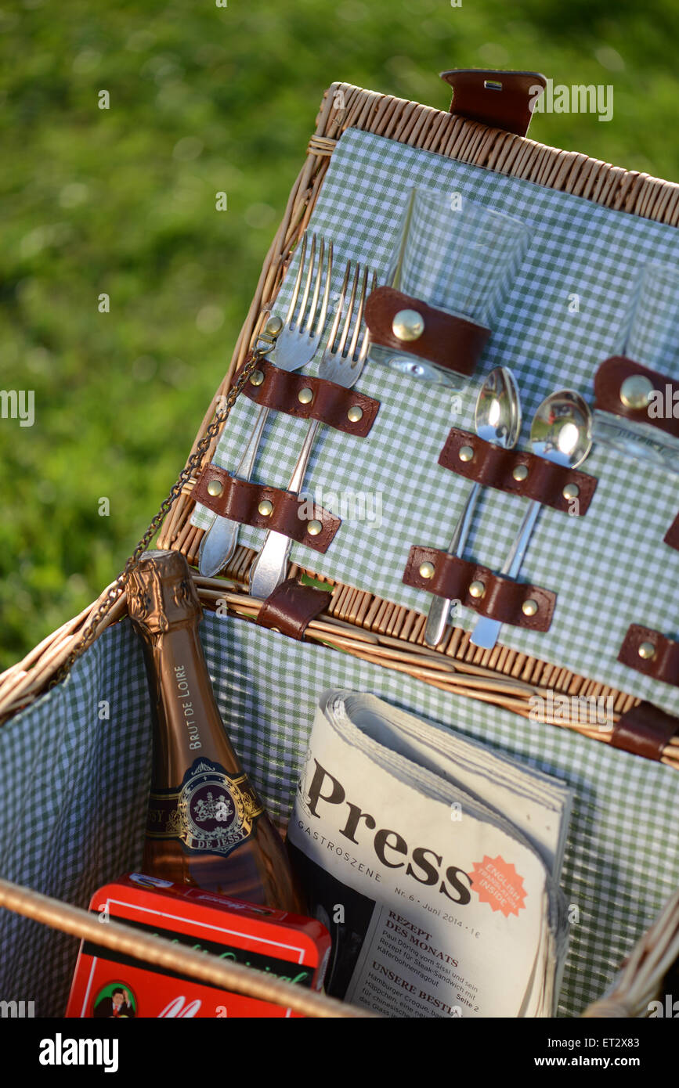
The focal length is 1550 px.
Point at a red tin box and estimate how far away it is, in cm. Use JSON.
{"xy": [197, 931], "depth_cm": 79.3}
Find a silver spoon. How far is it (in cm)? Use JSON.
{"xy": [499, 434], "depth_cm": 88.4}
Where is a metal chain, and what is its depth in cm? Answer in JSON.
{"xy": [167, 504], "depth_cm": 91.7}
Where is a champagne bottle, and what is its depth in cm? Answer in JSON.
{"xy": [198, 758], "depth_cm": 88.5}
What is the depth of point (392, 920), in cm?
87.3
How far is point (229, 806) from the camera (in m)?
0.887
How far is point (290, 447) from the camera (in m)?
0.932
